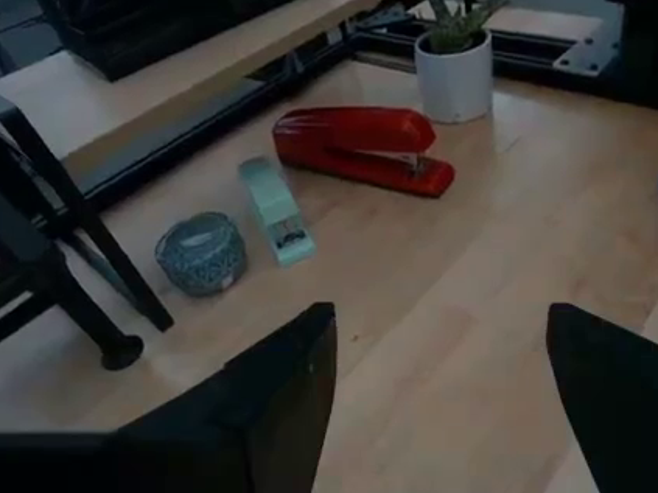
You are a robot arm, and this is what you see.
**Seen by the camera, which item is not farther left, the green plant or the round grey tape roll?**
The green plant.

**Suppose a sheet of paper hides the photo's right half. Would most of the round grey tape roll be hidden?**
No.

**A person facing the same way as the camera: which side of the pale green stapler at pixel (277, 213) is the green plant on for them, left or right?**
Right.

